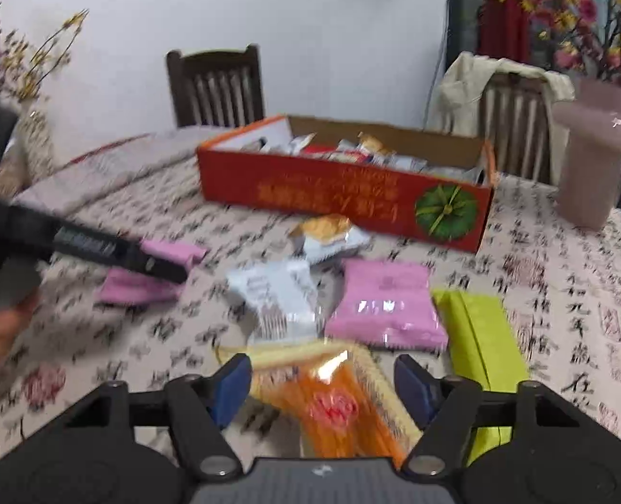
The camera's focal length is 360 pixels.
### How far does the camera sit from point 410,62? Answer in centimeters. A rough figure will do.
156 cm

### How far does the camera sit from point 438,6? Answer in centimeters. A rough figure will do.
138 cm

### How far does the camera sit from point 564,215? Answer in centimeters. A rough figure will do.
38 cm

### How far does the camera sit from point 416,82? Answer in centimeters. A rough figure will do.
160 cm

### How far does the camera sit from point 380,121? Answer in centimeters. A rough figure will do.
176 cm

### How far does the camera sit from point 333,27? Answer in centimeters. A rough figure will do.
157 cm

